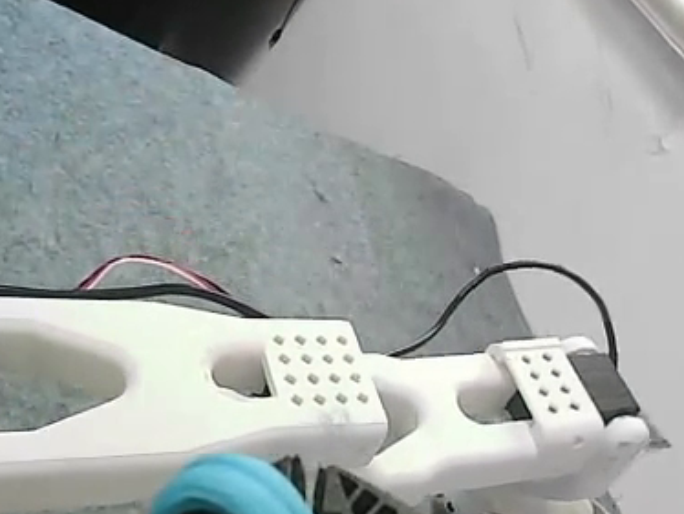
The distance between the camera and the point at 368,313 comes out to 59 cm.
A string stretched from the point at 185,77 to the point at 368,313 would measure 24 cm.
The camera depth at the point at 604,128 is 73 cm.
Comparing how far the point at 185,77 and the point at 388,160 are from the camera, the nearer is the point at 185,77.
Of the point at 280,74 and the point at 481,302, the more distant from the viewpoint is the point at 280,74.
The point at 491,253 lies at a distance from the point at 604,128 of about 15 cm.
